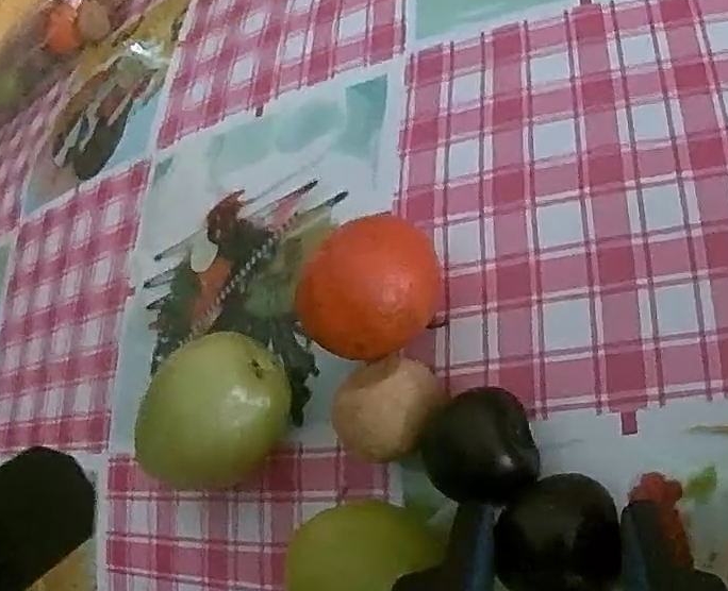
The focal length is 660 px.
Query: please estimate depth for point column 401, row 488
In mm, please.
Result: 157 mm
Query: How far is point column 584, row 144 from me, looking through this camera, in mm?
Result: 160 mm
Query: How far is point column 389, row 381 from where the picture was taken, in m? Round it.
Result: 0.15 m
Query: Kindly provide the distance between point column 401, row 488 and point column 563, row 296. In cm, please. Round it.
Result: 6 cm
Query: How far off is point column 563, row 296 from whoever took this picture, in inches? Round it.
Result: 6 in
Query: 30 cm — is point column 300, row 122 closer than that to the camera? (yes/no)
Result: Yes
